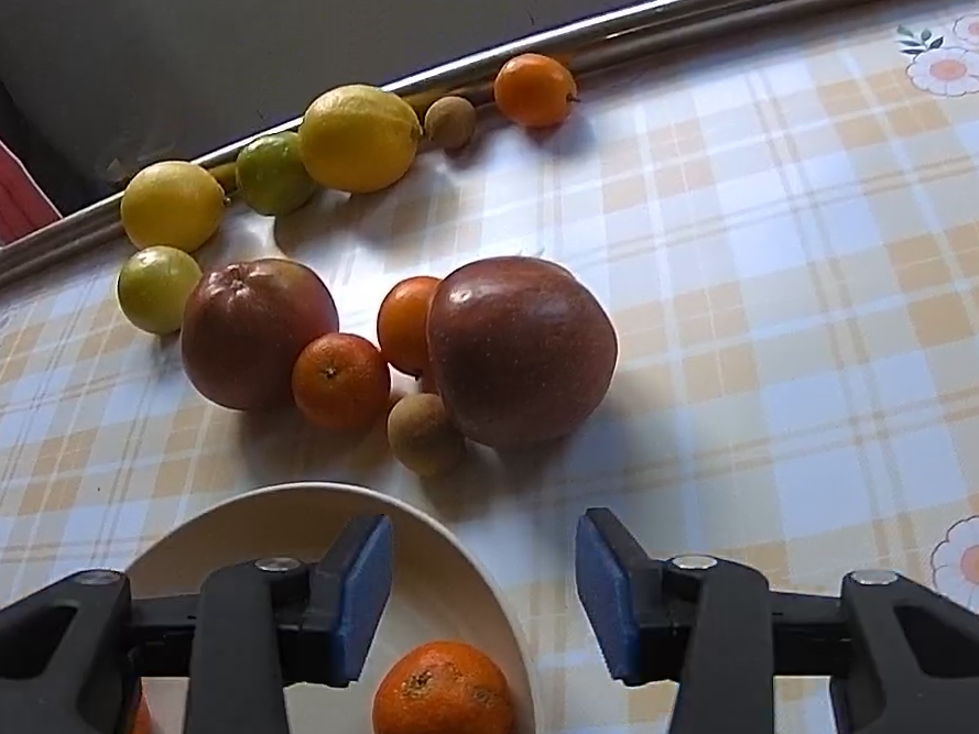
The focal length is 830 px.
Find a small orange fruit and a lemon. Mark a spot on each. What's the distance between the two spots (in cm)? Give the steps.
Small orange fruit: at (533, 87), depth: about 38.6 cm
Lemon: at (361, 132), depth: about 39.6 cm
Difference in the image plane: about 8.6 cm
Depth difference = 39.6 - 38.6 = 1.0 cm
Total distance = sqrt(difference in the image plane^2 + depth difference^2) = sqrt(8.6^2 + 1.0^2) = 8.7 cm
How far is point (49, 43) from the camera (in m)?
1.496
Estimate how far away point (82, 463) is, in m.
0.386
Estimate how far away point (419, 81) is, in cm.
43.6
